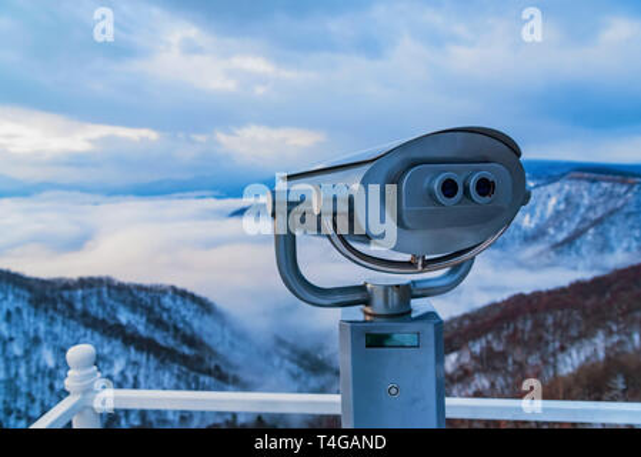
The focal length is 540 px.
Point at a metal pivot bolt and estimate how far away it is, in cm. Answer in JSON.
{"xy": [389, 297], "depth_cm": 128.7}
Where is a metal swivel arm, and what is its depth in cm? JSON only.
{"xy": [350, 290], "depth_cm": 133.5}
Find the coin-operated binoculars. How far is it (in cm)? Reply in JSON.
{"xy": [417, 227], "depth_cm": 108.5}
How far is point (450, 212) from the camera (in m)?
1.084
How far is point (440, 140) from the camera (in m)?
1.076
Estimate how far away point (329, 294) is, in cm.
132.4
